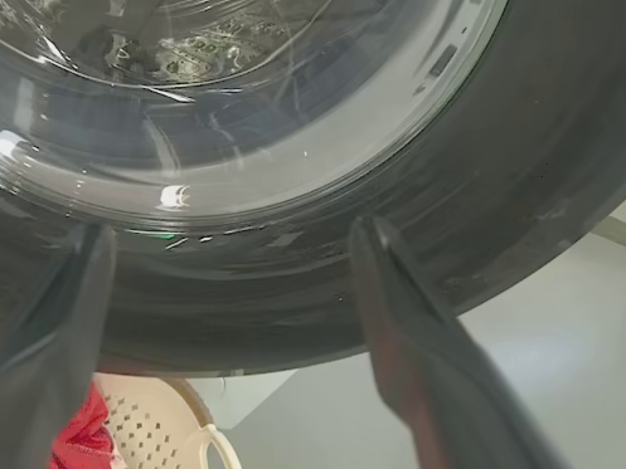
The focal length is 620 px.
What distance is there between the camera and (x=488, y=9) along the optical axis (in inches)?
12.32

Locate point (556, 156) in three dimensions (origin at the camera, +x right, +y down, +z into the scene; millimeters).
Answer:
(125, -40, 328)

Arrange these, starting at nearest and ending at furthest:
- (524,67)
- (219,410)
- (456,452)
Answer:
(456,452)
(524,67)
(219,410)

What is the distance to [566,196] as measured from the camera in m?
0.335

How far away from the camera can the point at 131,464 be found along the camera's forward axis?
55.7 cm

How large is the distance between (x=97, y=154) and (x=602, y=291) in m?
1.626

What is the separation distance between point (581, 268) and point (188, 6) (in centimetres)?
160.4

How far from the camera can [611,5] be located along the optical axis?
0.947ft

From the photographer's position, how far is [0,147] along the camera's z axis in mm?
327

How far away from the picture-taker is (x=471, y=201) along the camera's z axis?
1.138 feet

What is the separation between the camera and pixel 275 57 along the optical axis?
0.360m

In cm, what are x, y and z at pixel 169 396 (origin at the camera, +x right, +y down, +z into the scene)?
(-12.1, 14.0, 52.7)

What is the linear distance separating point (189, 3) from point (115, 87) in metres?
0.070

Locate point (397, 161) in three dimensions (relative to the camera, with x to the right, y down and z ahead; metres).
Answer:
(0.050, -0.042, 0.361)

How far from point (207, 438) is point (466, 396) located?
0.478 metres

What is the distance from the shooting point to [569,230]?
1.132 feet

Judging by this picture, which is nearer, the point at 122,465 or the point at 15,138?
the point at 15,138

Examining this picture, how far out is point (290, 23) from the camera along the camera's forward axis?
34.9 cm

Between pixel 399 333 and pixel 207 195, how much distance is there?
11.86 inches

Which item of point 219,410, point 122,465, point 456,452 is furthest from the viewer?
point 219,410

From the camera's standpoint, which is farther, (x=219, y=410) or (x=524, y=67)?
(x=219, y=410)

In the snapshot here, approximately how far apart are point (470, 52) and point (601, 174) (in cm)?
9.0

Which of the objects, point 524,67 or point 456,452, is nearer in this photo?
point 456,452
